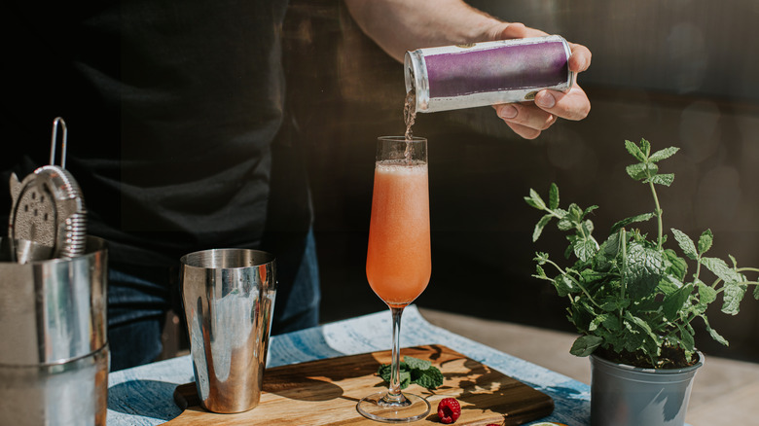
Input: The canned drink located at 486,72 further away than pixel 461,20? (yes/no)
Output: No
Input: please estimate depth for the mint sprig on board located at 415,372
Output: Looks like 83.6 cm.
Input: Say how far the canned drink located at 486,72 is from the champagne flute located at 399,257.
Output: Roughly 18.2 cm.
